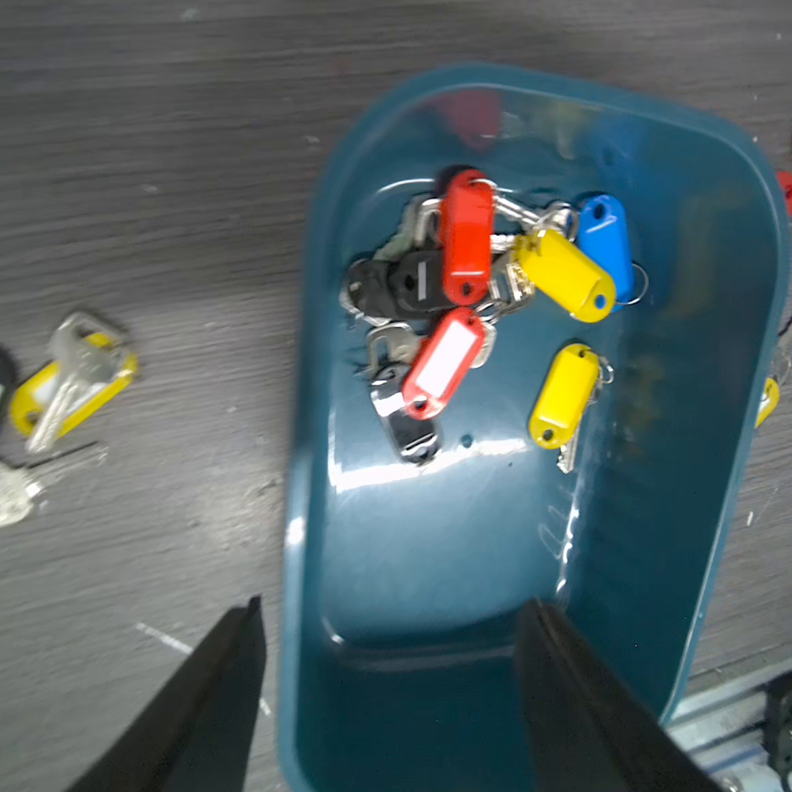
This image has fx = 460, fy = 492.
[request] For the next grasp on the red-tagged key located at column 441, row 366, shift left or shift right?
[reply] Relative to the end effector, the red-tagged key located at column 441, row 366 falls on the right.
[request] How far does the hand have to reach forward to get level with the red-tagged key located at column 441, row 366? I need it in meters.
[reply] The forward offset of the red-tagged key located at column 441, row 366 from the gripper's fingertips along the gripper's pointing direction is 0.110 meters.
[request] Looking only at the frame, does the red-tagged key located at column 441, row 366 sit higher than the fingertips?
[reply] Yes.
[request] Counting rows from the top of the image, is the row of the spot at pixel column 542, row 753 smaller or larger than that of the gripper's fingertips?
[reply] The row number is larger for the spot at pixel column 542, row 753.
